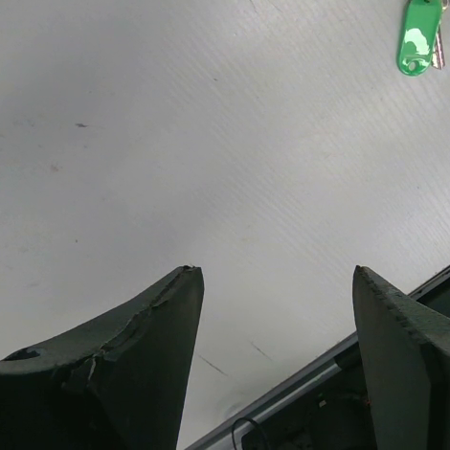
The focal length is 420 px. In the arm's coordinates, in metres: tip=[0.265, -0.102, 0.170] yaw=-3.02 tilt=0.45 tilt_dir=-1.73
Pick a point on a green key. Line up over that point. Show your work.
Green key: pixel (414, 38)
Spot straight below the gripper: (250, 155)
Gap right in the image ≈ 0.104 m
Gap up in the image ≈ 0.073 m
Image right, in the arm's axes = (cos(yaw), sin(yaw)) = (cos(-3.02), sin(-3.02)) = (-0.993, -0.121)
Image up, in the arm's axes = (-sin(yaw), cos(yaw)) = (0.121, -0.993)
Move = gap right * image right + gap up * image up = 0.104 * (-0.993, -0.121) + 0.073 * (0.121, -0.993) = (-0.094, -0.085) m
Target = tip + move = (0.265, -0.102) + (-0.094, -0.085) = (0.171, -0.187) m
Length of the move = sqrt((-0.094)^2 + (-0.085)^2) = 0.127 m
Lined up to begin with (within 0.02 m)? 0.127 >= 0.02, so no
